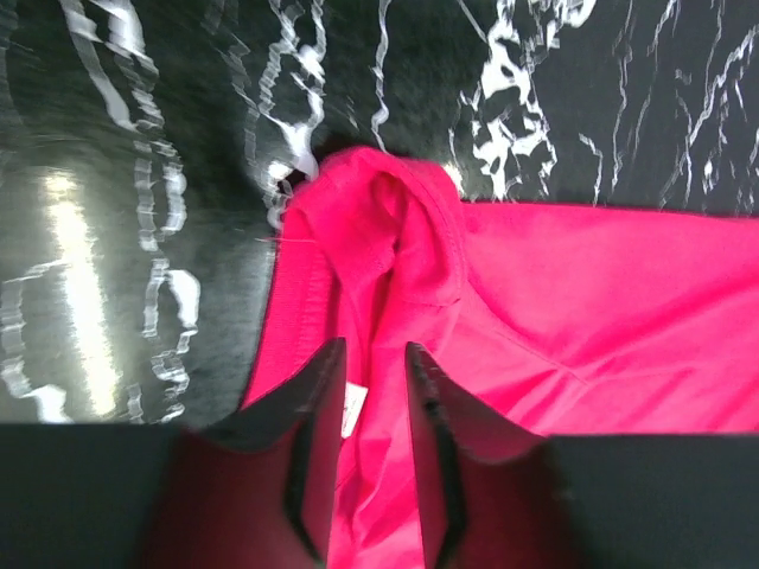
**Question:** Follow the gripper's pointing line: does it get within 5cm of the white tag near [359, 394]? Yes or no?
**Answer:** no

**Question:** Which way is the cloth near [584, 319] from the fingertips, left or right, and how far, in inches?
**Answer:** right by 5.1in

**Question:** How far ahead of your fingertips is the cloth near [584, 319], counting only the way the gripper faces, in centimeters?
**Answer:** around 9.2cm

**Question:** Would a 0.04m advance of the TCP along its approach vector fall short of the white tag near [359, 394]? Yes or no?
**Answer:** no

